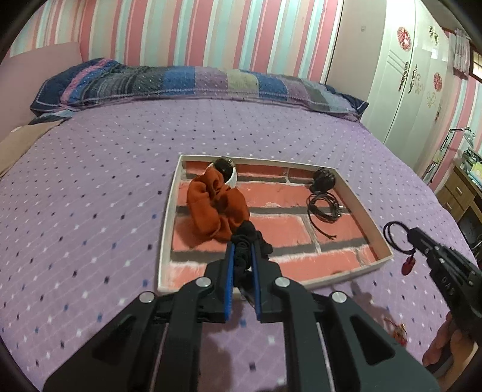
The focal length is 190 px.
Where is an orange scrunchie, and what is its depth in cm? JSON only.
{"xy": [218, 208], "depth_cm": 22.7}
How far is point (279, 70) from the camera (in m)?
1.294
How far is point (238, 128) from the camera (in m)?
0.536
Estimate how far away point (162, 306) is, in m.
0.061
